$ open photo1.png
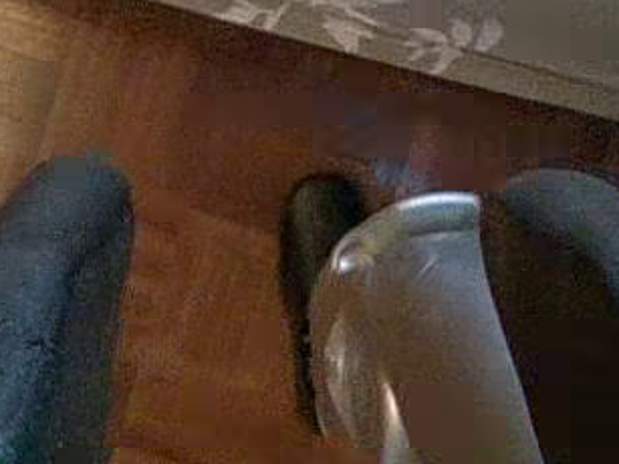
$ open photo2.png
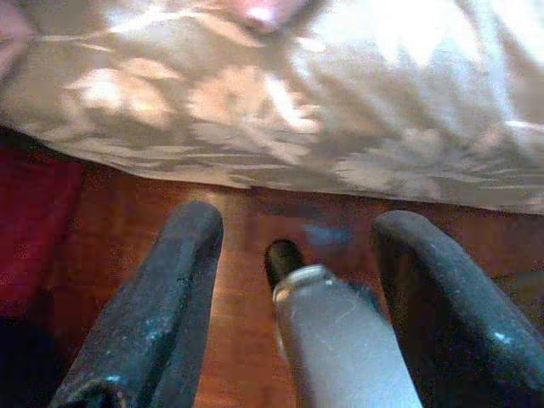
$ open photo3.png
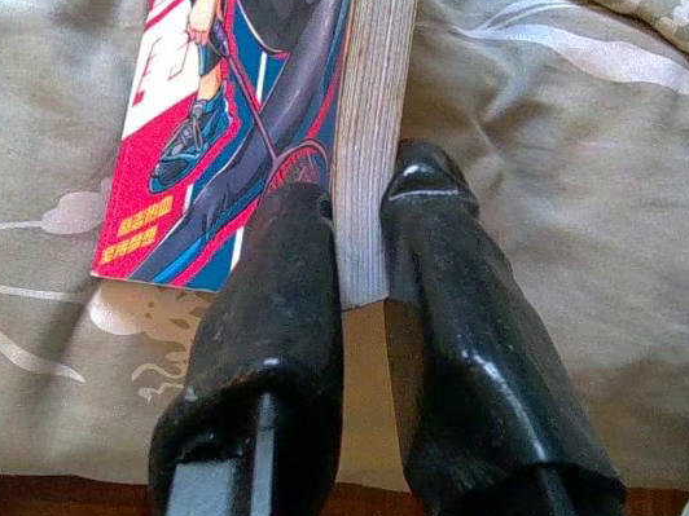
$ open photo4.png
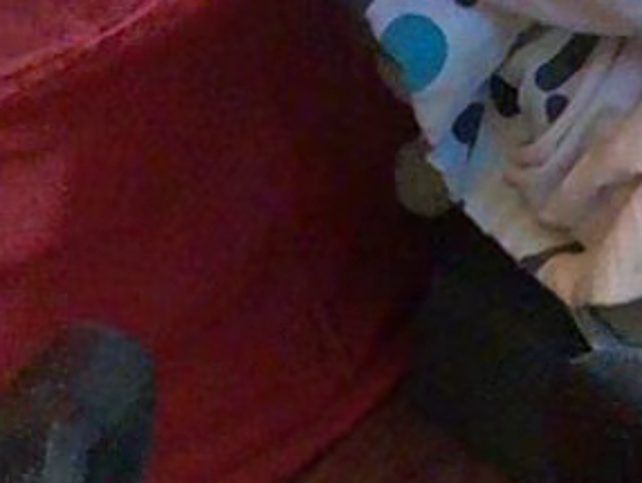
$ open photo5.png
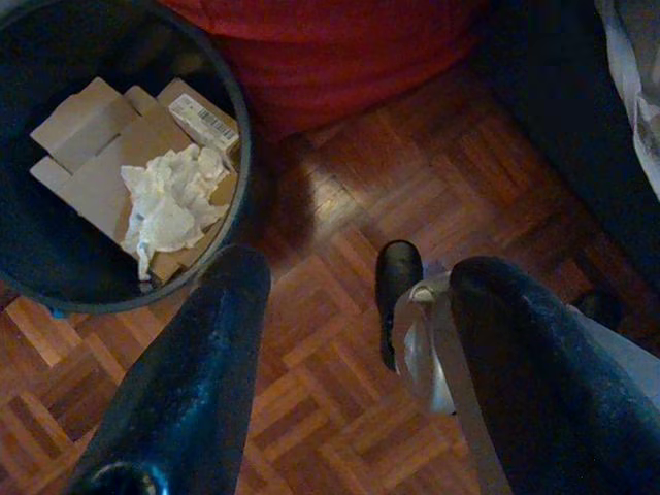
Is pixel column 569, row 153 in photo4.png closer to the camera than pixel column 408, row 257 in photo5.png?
yes
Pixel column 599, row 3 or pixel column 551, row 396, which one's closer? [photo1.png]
pixel column 551, row 396
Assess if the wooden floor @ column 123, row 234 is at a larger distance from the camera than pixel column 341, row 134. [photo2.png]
yes
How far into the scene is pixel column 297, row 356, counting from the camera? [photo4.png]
23.2 inches
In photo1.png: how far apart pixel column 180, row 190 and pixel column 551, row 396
22.3 inches
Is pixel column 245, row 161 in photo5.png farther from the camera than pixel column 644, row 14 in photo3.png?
yes
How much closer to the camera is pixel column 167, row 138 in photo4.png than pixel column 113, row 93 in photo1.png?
10.0 inches
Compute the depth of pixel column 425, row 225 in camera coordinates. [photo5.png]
25.2 inches
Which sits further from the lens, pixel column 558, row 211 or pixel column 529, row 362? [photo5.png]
pixel column 558, row 211
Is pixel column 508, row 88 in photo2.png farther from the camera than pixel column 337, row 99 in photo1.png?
no
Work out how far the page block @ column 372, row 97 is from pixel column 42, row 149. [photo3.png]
5.9 inches
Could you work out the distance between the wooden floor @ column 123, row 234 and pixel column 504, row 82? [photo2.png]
25.6 inches
